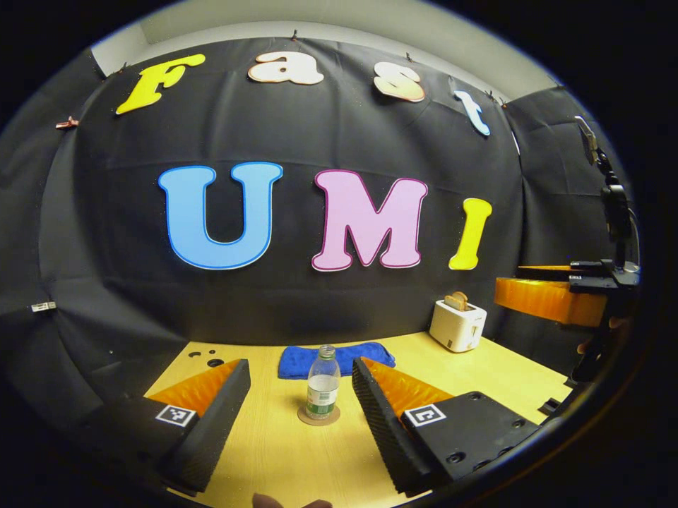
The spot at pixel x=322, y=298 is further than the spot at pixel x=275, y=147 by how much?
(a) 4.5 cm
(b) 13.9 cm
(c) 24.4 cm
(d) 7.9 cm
(b) 13.9 cm
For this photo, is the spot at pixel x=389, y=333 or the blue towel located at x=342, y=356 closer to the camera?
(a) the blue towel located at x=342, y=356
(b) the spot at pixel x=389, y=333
(a) the blue towel located at x=342, y=356
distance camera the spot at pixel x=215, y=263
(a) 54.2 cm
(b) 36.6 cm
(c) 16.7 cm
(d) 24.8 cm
(a) 54.2 cm
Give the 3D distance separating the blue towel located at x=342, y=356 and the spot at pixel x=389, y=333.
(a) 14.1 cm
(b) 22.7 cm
(b) 22.7 cm
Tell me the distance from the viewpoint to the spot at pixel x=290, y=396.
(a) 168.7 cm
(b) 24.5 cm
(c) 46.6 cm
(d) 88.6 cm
(c) 46.6 cm
